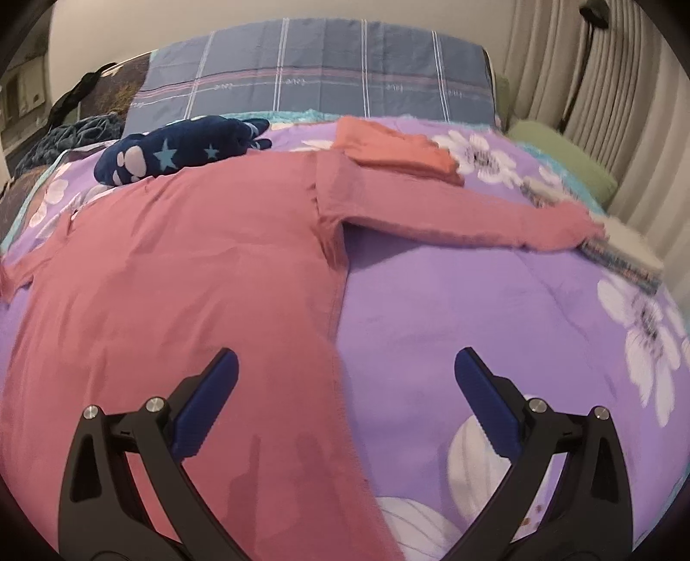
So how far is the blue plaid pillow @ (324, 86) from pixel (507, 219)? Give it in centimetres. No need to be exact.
Somewhere around 80cm.
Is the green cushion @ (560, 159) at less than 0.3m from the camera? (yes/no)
no
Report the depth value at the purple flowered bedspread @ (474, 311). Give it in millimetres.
Somewhere near 184mm.
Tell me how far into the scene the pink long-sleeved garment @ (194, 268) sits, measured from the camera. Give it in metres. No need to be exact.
It's about 0.20m away.
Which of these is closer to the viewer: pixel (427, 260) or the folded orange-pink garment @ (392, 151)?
Pixel (427, 260), it seems.
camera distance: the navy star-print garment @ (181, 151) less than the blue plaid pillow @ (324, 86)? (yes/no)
yes
